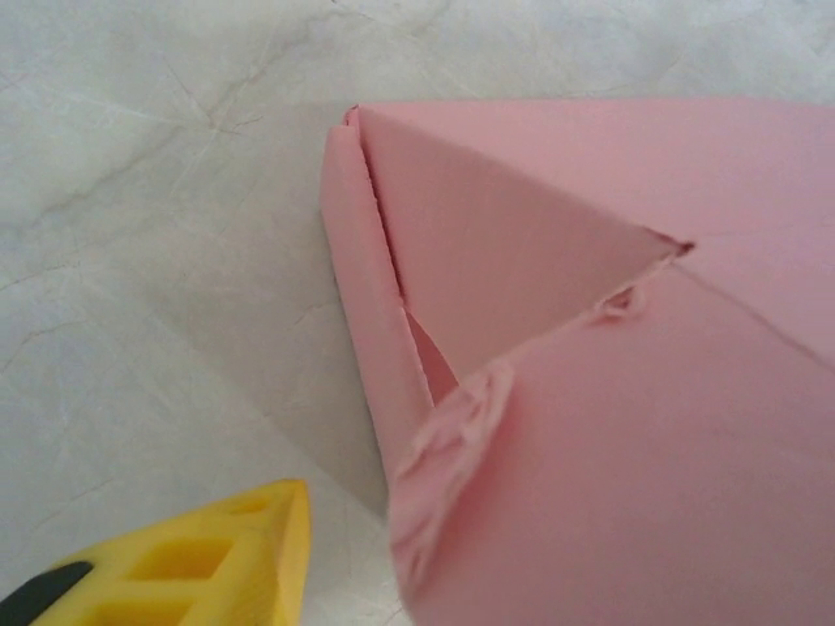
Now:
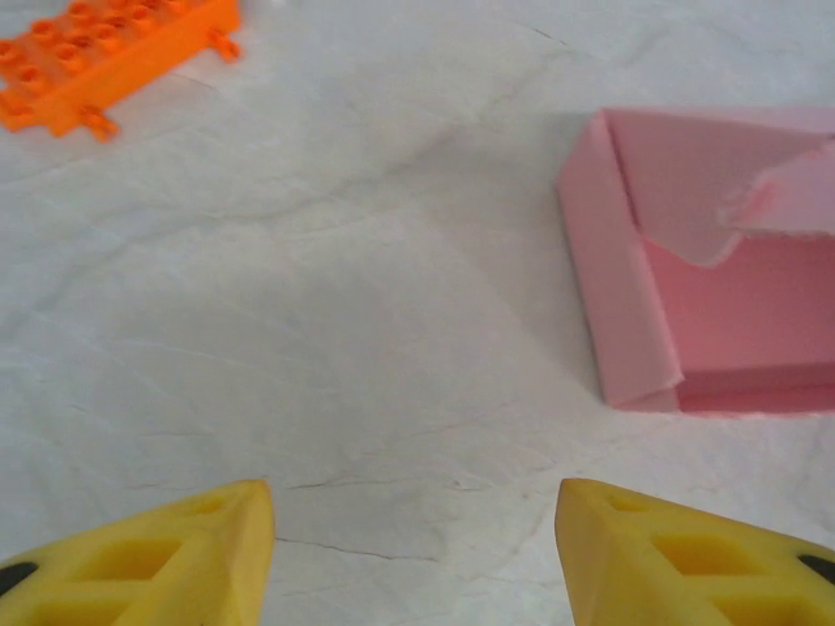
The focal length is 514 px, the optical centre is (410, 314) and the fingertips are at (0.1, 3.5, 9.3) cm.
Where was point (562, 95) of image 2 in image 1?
[331, 78]
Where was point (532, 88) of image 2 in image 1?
[287, 66]
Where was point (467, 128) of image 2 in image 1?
[188, 130]
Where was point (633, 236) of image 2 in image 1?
[398, 316]
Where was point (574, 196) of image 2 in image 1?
[335, 238]
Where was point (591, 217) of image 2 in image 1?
[355, 272]
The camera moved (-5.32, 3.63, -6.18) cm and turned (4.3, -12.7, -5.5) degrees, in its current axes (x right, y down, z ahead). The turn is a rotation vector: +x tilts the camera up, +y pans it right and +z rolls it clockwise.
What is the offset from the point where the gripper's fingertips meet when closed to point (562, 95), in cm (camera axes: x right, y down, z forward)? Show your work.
Match in image 1: (331, 78)
Lens distortion: small
Corrected for the turn = (331, 78) rotated by (-4.3, 12.7, 5.5) degrees = (466, 123)
Shift in x = 466 - 562 = -96 px
Pixels from centre = 466 - 410 = 56 px
Depth = (focal length * move right - pixels from centre * move ahead) / shift = (514 * (-5.32) - 56 * (-6.18)) / (-96) = (-2734.48 - (-346.08)) / (-96) = -2388.4 / (-96) = 24.9 cm
Right of the camera = (x - centre x) * depth / focal length = (562 - 410) * 24.9 / 514 = 7.4 cm
Down from the camera = (y - centre y) * depth / focal length = (95 - 314) * 24.9 / 514 = -10.6 cm
Offset = (right, down, depth) - fingertips = (7.4, -10.6, 24.9) - (0.1, 3.5, 9.3) = (7.3, -14.1, 15.6) cm
Is that point where the fingertips would close? no
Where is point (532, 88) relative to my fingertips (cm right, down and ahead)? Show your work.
Match in image 1: (287, 66)
Lens distortion: small
Corrected for the turn = (287, 66) rotated by (-4.3, 12.7, 5.5) degrees = (426, 112)
Shift in x = 426 - 532 = -106 px
Pixels from centre = 426 - 410 = 16 px
Depth = (focal length * move right - pixels from centre * move ahead) / shift = (514 * (-5.32) - 16 * (-6.18)) / (-106) = (-2734.48 - (-98.88)) / (-106) = -2635.6 / (-106) = 24.9 cm
Right of the camera = (x - centre x) * depth / focal length = (532 - 410) * 24.9 / 514 = 5.9 cm
Down from the camera = (y - centre y) * depth / focal length = (88 - 314) * 24.9 / 514 = -10.9 cm
Offset = (right, down, depth) - fingertips = (5.9, -10.9, 24.9) - (0.1, 3.5, 9.3) = (5.8, -14.4, 15.6) cm
Is that point where the fingertips would close? no
